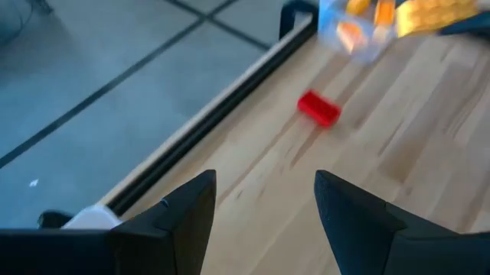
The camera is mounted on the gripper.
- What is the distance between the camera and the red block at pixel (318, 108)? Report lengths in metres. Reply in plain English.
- Relative to the camera, the red block at pixel (318, 108) sits at a depth of 0.389 metres.
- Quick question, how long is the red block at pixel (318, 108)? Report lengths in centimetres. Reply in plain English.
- In the real world, the longest dimension of the red block at pixel (318, 108) is about 6.7 centimetres.
